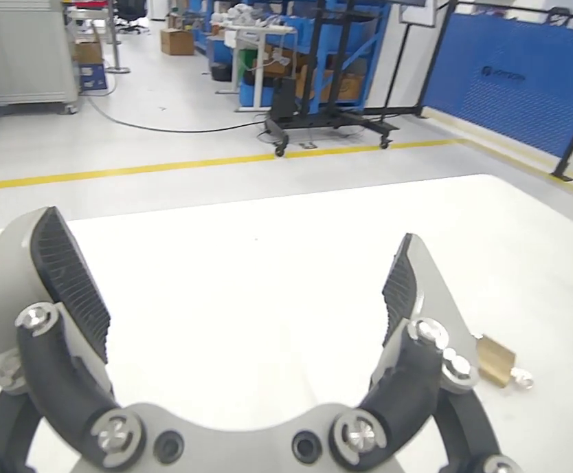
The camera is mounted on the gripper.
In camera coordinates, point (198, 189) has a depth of 1.78 m.
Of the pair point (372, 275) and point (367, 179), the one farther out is point (367, 179).
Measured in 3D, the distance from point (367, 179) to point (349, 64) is 1.32 m.
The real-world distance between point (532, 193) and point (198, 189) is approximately 2.21 m.
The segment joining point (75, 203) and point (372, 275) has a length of 1.60 m.
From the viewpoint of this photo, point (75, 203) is 1.50 m away.
